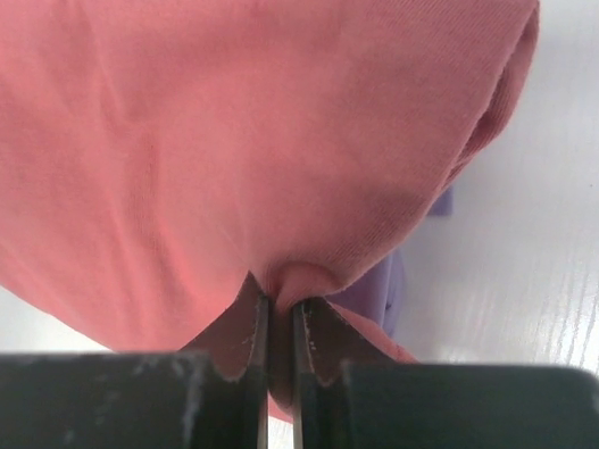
[INFO] the spot at pixel (293,327) distance to camera: 9 cm
[INFO] camera-to-spot at pixel (265,16) distance: 12 cm
[INFO] the spot at pixel (382,11) range from camera: 11 cm
[INFO] the spot at pixel (183,369)/the spot at pixel (280,299) farther from lens: The spot at pixel (280,299)
[INFO] lens-to-spot at pixel (190,297) distance: 18 cm
[INFO] Euclidean the spot at pixel (190,297)–the spot at pixel (185,42): 10 cm
[INFO] direct distance the spot at pixel (265,16)–the spot at pixel (293,327): 8 cm
